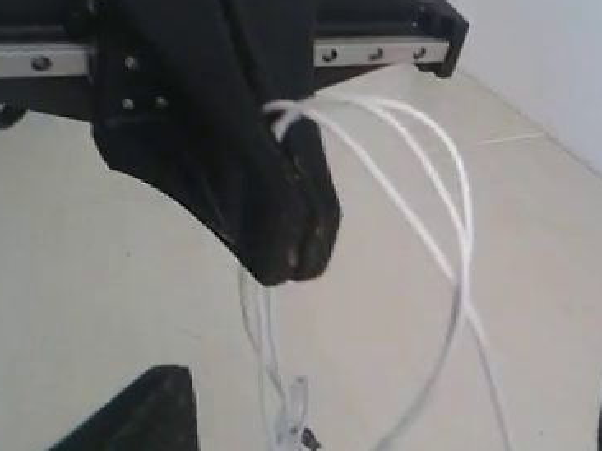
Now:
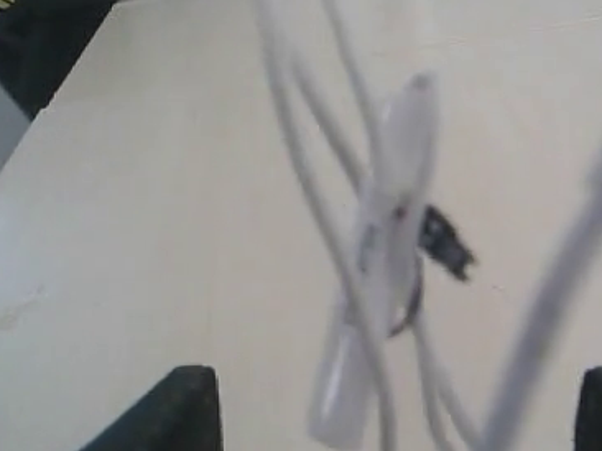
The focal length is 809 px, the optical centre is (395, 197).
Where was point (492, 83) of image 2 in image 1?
hidden
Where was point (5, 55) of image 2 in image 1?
out of view
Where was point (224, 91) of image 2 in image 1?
[60, 220]
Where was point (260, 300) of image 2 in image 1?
hidden
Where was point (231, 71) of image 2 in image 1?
[64, 200]
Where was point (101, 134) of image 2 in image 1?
out of view
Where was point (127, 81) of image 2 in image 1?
out of view
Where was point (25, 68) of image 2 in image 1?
out of view
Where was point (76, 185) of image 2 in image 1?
out of view
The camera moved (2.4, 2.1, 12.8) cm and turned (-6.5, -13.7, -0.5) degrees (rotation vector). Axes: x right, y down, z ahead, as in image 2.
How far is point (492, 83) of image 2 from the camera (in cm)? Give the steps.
In image 1: hidden, so can't triangulate
Depth ≈ 67.0 cm
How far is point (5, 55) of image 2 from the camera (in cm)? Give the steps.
In image 1: out of view, so can't triangulate
Depth ≈ 119.4 cm
